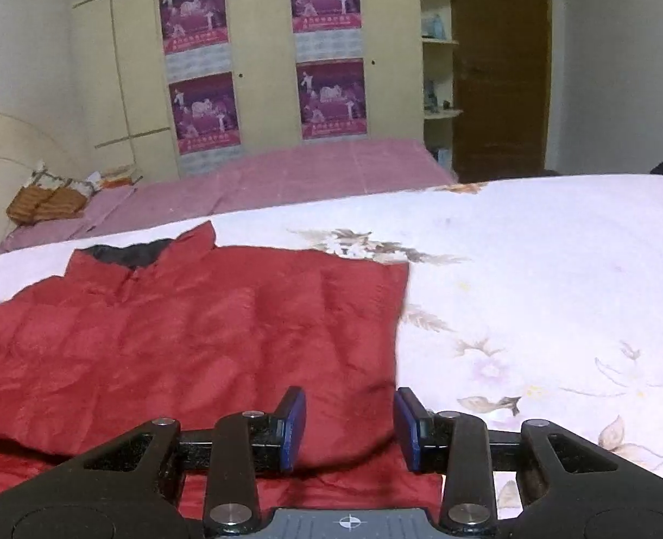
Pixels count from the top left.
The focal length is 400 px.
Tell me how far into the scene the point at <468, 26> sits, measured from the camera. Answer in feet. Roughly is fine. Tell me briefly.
In camera coordinates, the point at <468, 26> has a depth of 8 feet.
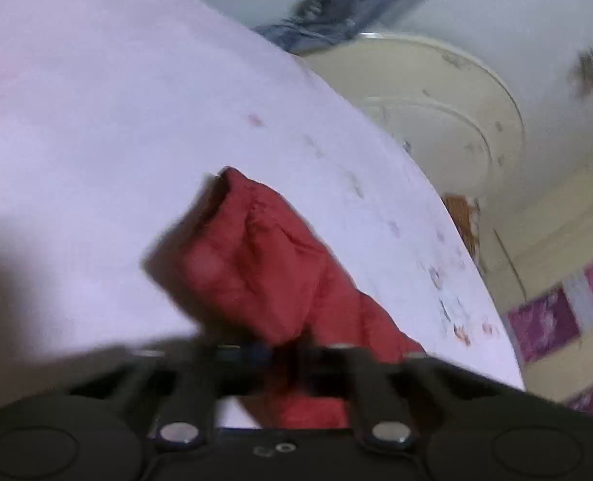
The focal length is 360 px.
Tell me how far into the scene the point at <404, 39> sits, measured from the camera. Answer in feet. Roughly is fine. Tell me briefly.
In camera coordinates, the point at <404, 39> has a depth of 3 feet.
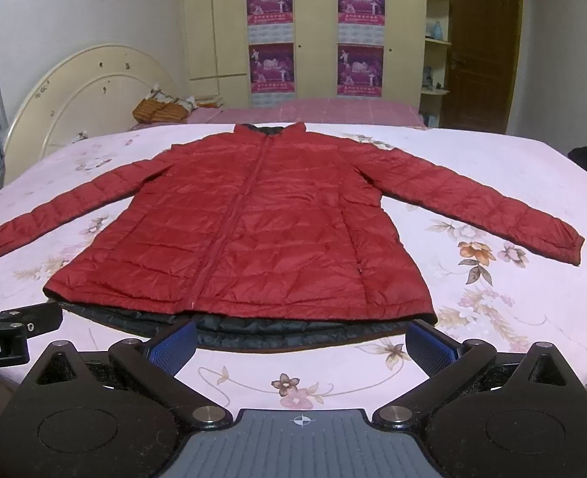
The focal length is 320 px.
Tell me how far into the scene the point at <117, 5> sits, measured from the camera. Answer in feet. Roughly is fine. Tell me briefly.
In camera coordinates, the point at <117, 5> has a depth of 4 feet.
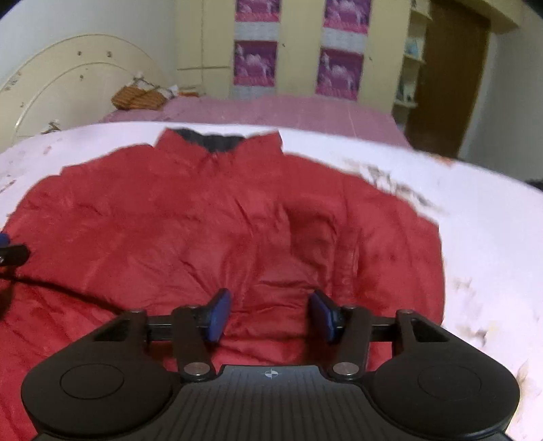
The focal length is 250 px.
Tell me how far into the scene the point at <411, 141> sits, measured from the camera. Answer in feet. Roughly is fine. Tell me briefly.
In camera coordinates, the point at <411, 141> has a depth of 8 feet.
